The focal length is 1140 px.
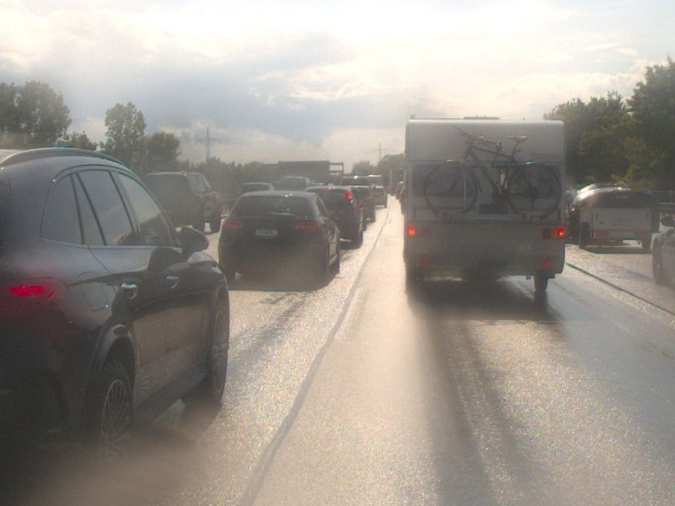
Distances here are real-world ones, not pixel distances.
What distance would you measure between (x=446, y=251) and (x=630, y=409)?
7223mm

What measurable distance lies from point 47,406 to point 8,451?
0.26 metres

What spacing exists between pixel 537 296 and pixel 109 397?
10818 millimetres

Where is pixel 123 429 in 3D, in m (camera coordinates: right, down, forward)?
(-0.97, 0.76, 5.26)

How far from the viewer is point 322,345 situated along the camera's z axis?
11120 mm

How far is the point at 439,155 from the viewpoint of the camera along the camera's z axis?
15201mm

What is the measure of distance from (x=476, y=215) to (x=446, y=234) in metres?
0.59

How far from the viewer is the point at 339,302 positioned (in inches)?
578

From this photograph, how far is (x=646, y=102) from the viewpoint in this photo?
225 feet

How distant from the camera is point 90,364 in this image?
188 inches

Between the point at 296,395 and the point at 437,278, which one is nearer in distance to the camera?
the point at 296,395

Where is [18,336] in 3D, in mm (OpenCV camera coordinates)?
(-1176, 294, 4261)

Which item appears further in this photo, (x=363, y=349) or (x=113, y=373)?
(x=363, y=349)

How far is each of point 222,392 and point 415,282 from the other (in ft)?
25.4

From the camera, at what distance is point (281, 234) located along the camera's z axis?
17487mm

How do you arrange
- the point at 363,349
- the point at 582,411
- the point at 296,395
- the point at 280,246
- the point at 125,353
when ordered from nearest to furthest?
the point at 125,353 < the point at 582,411 < the point at 296,395 < the point at 363,349 < the point at 280,246

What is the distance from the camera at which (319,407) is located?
8087 millimetres

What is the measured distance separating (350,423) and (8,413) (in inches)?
142

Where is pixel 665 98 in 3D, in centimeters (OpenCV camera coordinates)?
(1972, -883, 6814)

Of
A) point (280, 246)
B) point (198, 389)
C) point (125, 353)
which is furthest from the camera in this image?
point (280, 246)

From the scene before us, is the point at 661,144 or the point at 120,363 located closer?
the point at 120,363

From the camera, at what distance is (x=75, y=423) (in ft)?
14.6

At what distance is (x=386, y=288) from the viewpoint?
17.2 metres
